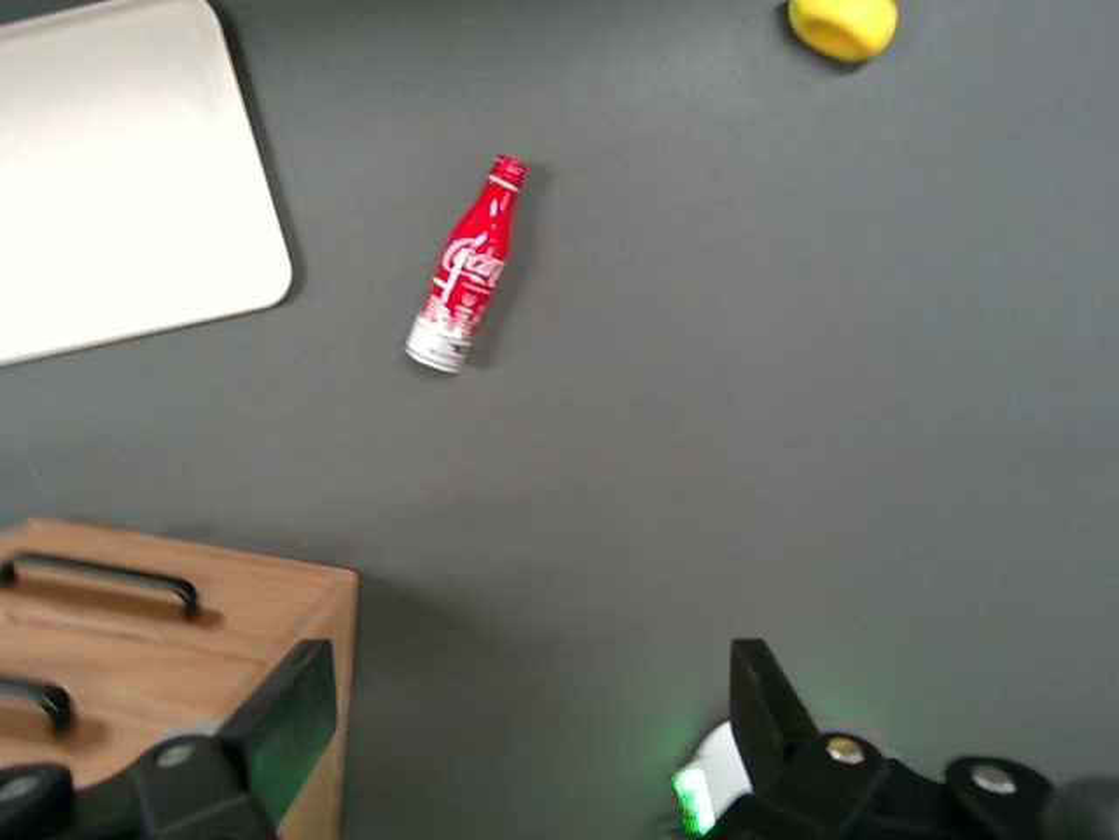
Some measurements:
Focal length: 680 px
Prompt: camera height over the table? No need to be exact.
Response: 25 inches

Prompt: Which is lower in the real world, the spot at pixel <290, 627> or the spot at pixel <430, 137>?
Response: the spot at pixel <430, 137>

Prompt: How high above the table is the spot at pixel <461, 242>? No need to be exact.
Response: 2 inches

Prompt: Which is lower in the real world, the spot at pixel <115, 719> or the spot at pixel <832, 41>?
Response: the spot at pixel <832, 41>

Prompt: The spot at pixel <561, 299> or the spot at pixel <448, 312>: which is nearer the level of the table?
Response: the spot at pixel <561, 299>

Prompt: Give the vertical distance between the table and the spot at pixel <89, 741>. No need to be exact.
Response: 10 inches

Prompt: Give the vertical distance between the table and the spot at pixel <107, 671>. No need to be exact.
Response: 8 inches

